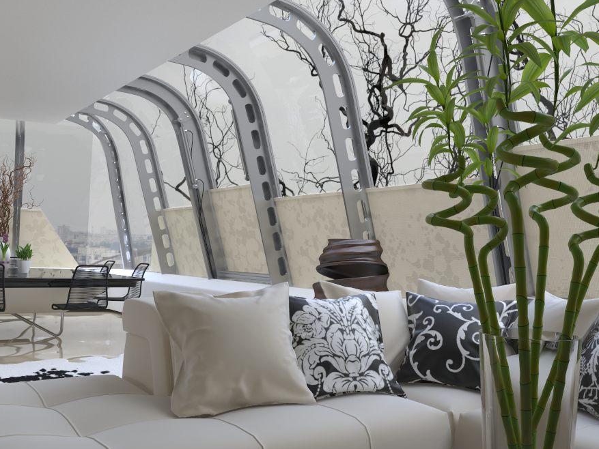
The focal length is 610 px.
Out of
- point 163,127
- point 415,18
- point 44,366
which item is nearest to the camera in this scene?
point 415,18

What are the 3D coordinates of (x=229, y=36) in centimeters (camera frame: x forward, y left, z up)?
(606, 70, 187)

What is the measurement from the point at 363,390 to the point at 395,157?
3.12 metres

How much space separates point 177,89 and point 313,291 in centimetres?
327

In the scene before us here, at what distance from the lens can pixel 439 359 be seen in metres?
2.83

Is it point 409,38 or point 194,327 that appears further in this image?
point 409,38

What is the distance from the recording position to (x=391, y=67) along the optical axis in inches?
203

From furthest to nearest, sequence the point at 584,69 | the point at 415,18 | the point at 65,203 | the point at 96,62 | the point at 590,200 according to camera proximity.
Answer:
the point at 65,203
the point at 96,62
the point at 415,18
the point at 584,69
the point at 590,200

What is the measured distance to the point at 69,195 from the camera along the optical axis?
10501 millimetres

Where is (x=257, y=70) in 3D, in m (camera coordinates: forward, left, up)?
(6.48, 0.44, 1.64)

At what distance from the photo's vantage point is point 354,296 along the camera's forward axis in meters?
2.99

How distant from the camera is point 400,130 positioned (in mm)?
5260

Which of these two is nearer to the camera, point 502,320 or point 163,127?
point 502,320

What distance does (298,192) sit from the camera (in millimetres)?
6651

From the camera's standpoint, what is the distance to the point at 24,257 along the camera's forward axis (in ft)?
24.6

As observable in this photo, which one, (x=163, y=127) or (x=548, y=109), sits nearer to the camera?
(x=548, y=109)

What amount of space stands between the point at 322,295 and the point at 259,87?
2.96 m

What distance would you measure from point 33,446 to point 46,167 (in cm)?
928

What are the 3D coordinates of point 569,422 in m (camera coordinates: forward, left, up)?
(1.17, -0.52, -0.38)

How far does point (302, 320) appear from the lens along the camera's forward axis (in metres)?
2.70

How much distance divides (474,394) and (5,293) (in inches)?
217

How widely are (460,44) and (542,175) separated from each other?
3299 millimetres

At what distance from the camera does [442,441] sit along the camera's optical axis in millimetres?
2456
